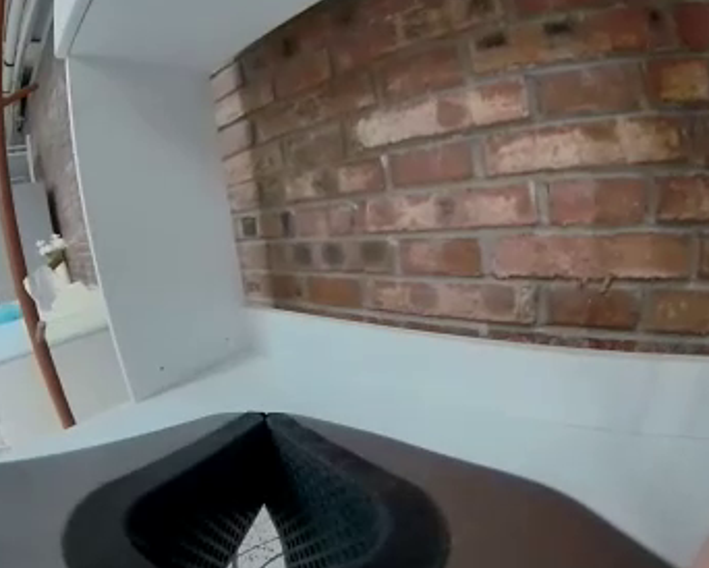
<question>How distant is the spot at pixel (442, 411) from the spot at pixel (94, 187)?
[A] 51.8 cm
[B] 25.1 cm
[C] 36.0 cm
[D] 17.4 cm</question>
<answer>A</answer>
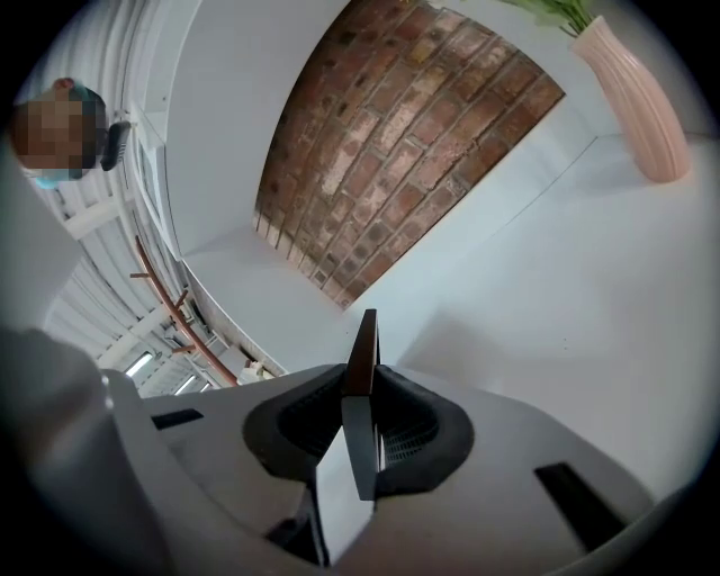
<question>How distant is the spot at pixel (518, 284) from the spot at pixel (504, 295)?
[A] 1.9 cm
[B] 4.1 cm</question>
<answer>A</answer>
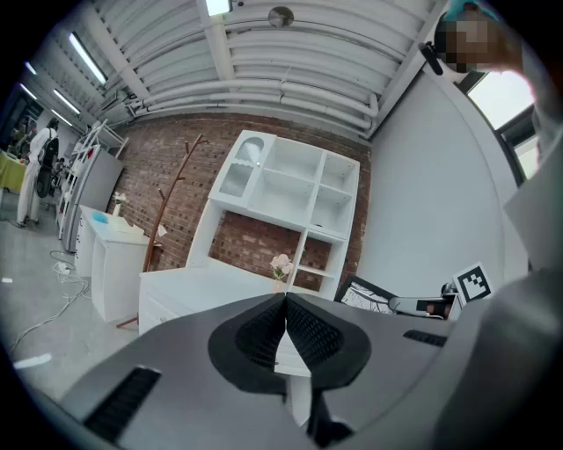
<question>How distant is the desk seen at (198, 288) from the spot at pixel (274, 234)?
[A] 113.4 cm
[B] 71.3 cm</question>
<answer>B</answer>
